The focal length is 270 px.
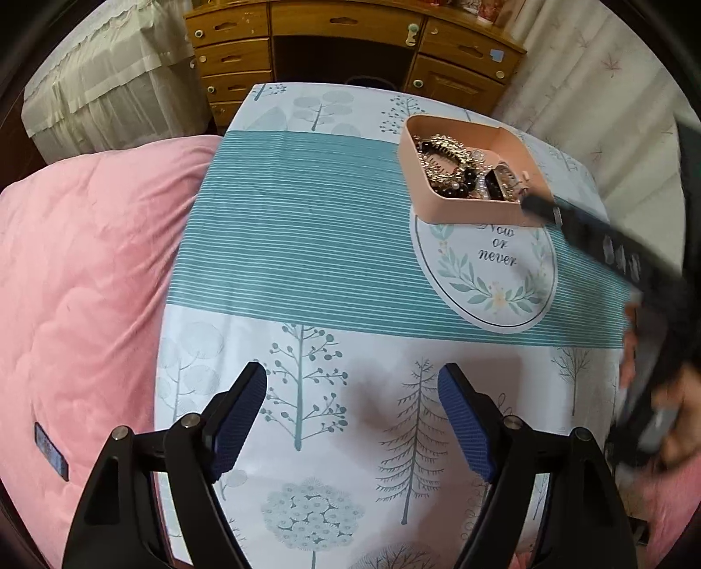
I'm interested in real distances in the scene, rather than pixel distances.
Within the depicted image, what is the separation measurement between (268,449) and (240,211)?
0.226 metres

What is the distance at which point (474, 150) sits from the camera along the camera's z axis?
0.960 feet

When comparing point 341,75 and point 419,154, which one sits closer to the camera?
point 419,154

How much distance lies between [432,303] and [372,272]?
6.2 centimetres

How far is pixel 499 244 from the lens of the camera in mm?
263

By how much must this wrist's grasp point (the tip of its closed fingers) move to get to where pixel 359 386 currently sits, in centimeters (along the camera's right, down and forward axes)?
(0.9, 3.9, 8.4)

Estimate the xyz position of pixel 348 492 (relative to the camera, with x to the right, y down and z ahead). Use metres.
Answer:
(0.000, 0.168, 0.188)

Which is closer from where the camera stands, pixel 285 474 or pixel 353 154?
pixel 285 474

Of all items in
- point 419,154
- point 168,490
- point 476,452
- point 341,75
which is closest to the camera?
point 476,452

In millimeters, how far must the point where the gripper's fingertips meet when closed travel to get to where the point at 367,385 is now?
94

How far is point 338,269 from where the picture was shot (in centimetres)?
23.9

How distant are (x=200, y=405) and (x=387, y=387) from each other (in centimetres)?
16.5

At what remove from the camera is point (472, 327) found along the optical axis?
0.773 ft

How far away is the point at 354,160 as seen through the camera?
0.275 meters

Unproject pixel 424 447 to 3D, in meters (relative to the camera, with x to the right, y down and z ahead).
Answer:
(0.066, 0.132, 0.203)

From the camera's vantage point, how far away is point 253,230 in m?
0.243

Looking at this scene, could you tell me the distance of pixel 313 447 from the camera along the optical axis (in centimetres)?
19.7

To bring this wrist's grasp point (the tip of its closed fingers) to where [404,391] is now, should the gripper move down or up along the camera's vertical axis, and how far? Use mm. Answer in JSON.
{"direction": "down", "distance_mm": 45}

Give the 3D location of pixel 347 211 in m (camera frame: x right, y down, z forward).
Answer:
(-0.001, -0.084, 0.256)

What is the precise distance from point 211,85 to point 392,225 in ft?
3.703

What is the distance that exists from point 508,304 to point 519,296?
0.020m

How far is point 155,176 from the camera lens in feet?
1.279

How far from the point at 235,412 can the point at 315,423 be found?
0.444 feet

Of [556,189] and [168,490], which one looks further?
[556,189]

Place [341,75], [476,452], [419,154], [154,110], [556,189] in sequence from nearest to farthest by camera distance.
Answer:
[476,452]
[419,154]
[556,189]
[154,110]
[341,75]

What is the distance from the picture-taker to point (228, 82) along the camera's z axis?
74.6 cm

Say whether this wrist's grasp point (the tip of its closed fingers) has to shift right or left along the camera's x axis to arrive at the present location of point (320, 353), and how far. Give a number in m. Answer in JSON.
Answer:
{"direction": "left", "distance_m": 0.023}
